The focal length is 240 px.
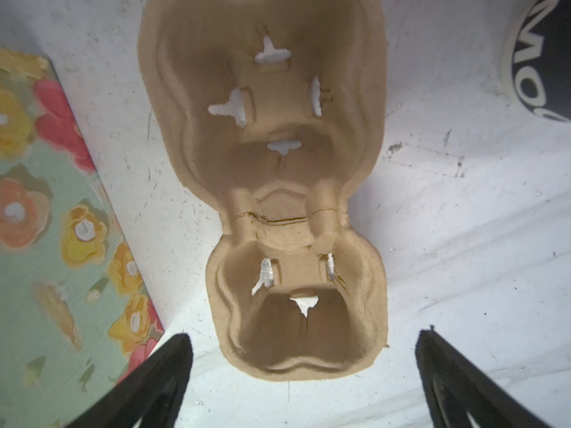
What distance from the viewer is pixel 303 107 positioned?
0.479 feet

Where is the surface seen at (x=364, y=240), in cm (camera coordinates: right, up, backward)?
(4.4, -1.4, -12.9)

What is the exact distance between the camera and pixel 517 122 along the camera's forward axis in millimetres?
133

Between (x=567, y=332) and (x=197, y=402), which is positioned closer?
(x=567, y=332)

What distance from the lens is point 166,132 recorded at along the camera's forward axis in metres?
0.119

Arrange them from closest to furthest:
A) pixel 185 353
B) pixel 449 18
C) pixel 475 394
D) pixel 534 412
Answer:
pixel 475 394 → pixel 185 353 → pixel 449 18 → pixel 534 412

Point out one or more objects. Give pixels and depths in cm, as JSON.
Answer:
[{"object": "brown pulp cup carrier", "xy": [278, 186], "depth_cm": 12.7}]

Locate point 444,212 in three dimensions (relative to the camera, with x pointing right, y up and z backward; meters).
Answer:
(0.110, 0.001, -0.158)

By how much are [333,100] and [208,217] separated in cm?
11.8

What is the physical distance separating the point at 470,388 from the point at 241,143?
150 mm

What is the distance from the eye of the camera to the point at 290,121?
0.151 metres

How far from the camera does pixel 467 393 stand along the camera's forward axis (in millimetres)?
65

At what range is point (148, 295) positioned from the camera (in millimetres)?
217

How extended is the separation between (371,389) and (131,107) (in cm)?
29.1

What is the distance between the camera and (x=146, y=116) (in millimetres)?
164

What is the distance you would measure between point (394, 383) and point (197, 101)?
0.264m

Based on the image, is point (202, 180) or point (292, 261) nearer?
point (202, 180)

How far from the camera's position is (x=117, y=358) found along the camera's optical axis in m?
0.182
